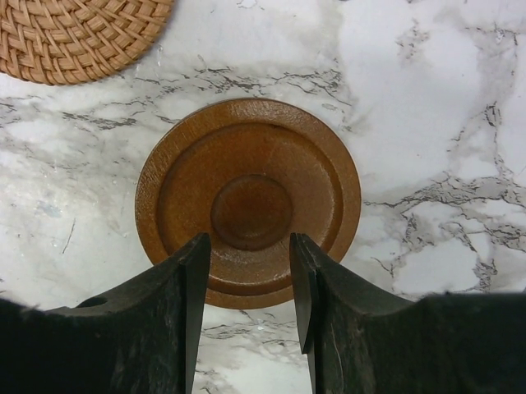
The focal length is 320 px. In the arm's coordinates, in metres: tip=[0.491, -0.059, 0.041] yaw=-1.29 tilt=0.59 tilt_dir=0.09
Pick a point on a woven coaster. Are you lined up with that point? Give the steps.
Woven coaster: at (55, 41)
Going straight down, the gripper lands at: (246, 226)
Gap right in the picture ≈ -0.075 m
Gap up in the picture ≈ 0.084 m
Picture right, in the arm's axes = (cos(yaw), sin(yaw)) = (cos(-1.29), sin(-1.29)) = (0.277, -0.961)
Picture up, in the arm's axes = (-sin(yaw), cos(yaw)) = (0.961, 0.277)
Move = gap right * picture right + gap up * picture up = -0.075 * (0.277, -0.961) + 0.084 * (0.961, 0.277) = (0.060, 0.095) m
Goal = tip + move = (0.491, -0.059) + (0.060, 0.095) = (0.551, 0.036) m
Length of the move = sqrt(0.060^2 + 0.095^2) = 0.112 m
Lined up (within 0.02 m)? 0.112 >= 0.02, so no
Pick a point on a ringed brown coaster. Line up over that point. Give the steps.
Ringed brown coaster: at (251, 171)
Going straight down, the gripper lands at: (246, 226)
Gap right in the picture ≈ 0.002 m
Gap up in the picture ≈ 0.029 m
Picture right, in the arm's axes = (cos(yaw), sin(yaw)) = (cos(-1.29), sin(-1.29)) = (0.277, -0.961)
Picture up, in the arm's axes = (-sin(yaw), cos(yaw)) = (0.961, 0.277)
Move = gap right * picture right + gap up * picture up = 0.002 * (0.277, -0.961) + 0.029 * (0.961, 0.277) = (0.028, 0.006) m
Goal = tip + move = (0.491, -0.059) + (0.028, 0.006) = (0.519, -0.053) m
Length of the move = sqrt(0.028^2 + 0.006^2) = 0.029 m
Lined up before the move (within 0.02 m)? 0.029 >= 0.02, so no
